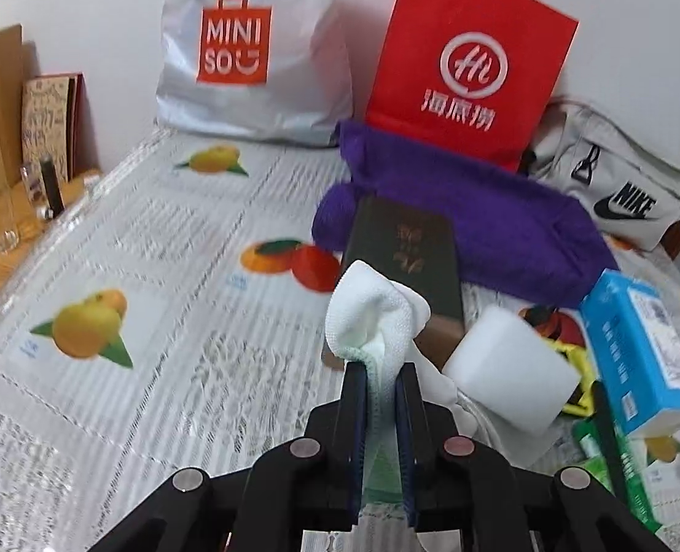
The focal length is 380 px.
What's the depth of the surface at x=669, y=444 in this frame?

23.0 centimeters

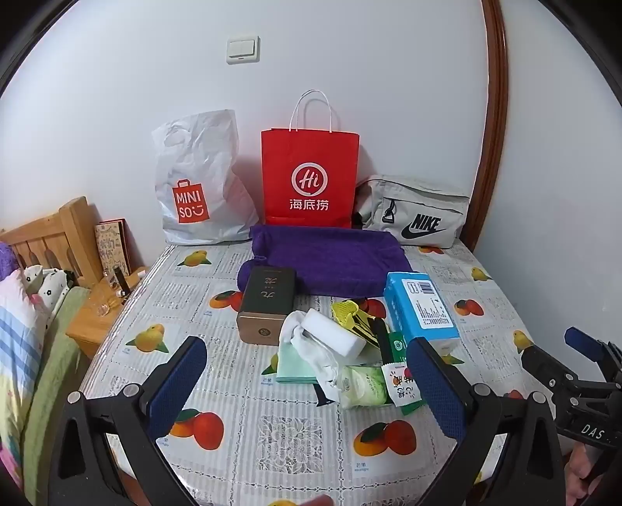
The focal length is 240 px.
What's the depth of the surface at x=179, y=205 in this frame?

48.7 centimeters

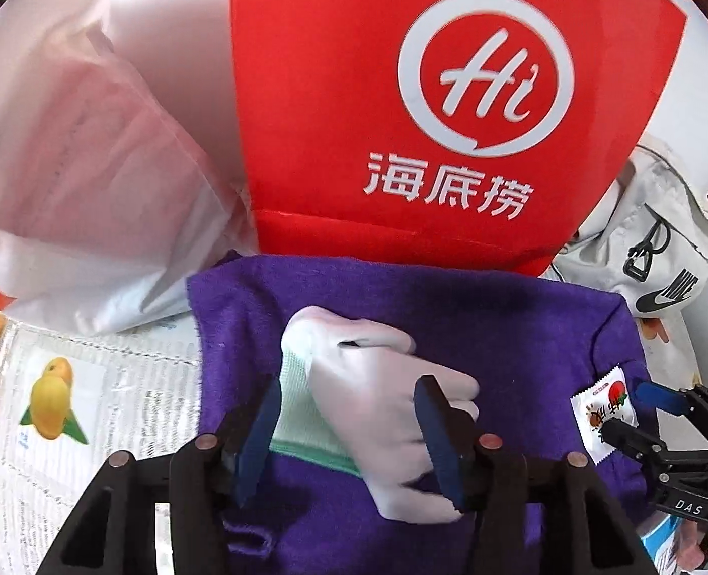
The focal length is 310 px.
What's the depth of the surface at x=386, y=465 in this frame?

13.1 centimeters

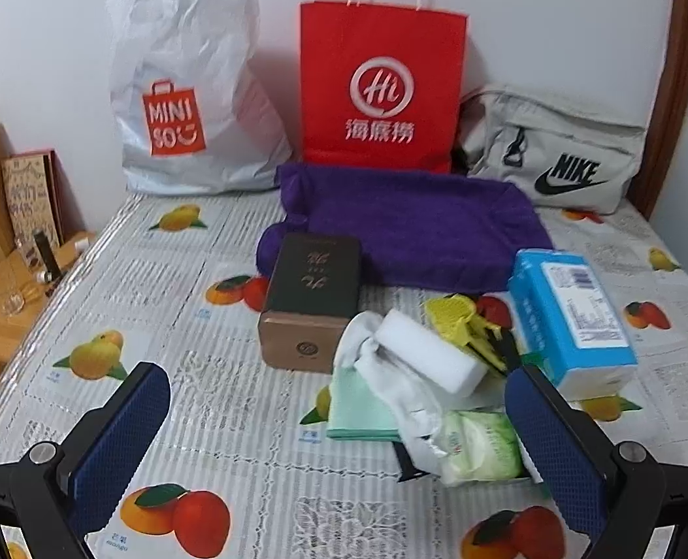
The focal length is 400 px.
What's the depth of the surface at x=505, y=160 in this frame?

56.1 centimeters

